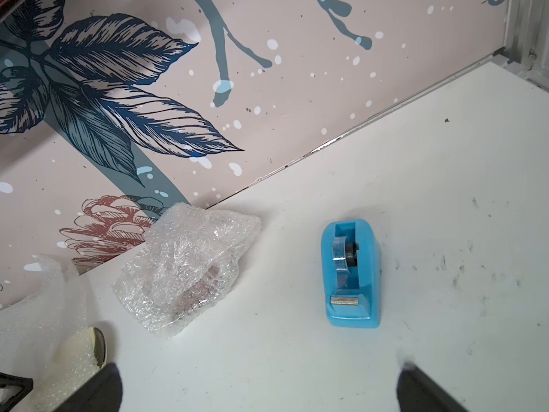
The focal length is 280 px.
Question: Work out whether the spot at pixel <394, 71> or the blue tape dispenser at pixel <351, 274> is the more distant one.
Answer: spot at pixel <394, 71>

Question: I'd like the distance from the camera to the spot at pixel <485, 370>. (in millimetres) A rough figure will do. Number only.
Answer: 224

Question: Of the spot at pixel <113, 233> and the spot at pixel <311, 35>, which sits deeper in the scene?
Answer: spot at pixel <113, 233>

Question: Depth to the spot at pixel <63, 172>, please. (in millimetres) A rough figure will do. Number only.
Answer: 453

